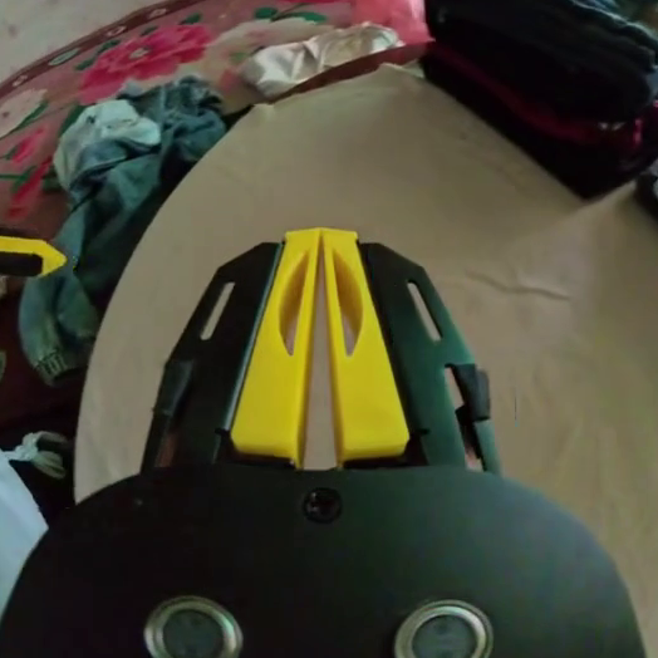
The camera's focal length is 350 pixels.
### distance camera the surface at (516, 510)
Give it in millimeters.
Somewhere near 52mm.

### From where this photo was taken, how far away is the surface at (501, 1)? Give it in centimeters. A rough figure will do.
Roughly 33cm from the viewpoint.

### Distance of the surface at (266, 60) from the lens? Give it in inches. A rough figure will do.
That's 27in.

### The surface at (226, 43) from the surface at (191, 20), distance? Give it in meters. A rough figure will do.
Best guess: 0.54m.

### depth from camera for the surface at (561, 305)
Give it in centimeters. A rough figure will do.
The camera is 36cm from the surface at (561, 305).

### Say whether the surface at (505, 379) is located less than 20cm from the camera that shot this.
no

